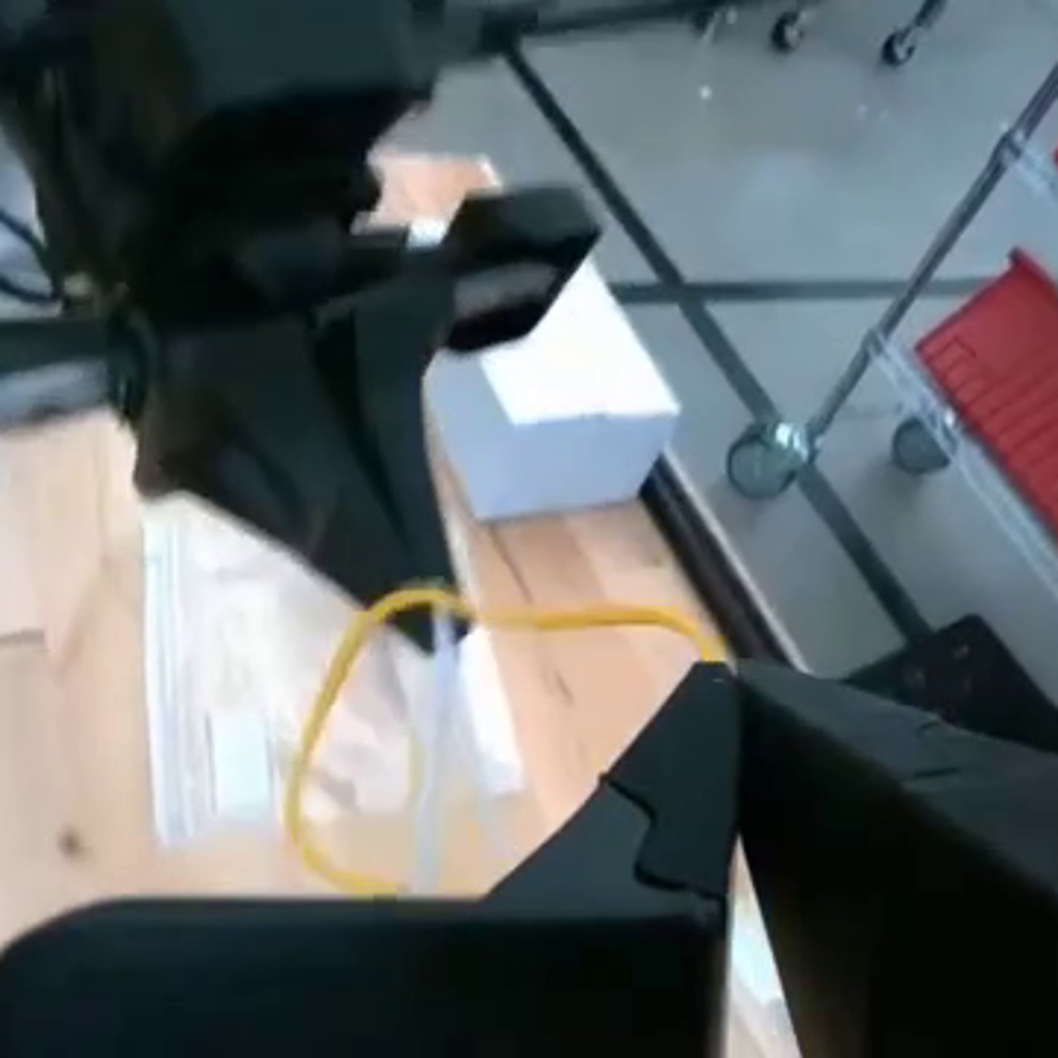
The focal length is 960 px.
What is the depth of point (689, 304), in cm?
204.5
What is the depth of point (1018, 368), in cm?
134.0
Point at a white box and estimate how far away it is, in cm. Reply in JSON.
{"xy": [551, 407], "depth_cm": 48.4}
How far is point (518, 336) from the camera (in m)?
0.303
